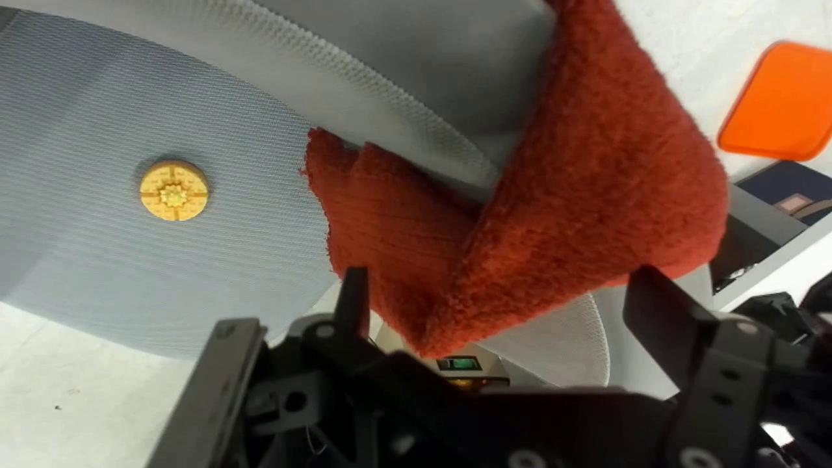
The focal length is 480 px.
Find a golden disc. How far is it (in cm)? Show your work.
Position in the image: (173, 190)
Edges: (174, 160), (174, 220)
Span in pixels = 220 − 160 = 60 px
Physical span ≈ 7.7 cm
Depth = focal length × physical span ÷ span in pixels = 480 × 7.7 ÷ 60 = 61.6 cm
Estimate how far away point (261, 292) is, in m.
0.696
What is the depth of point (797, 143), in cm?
134.3
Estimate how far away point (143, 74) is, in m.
0.507
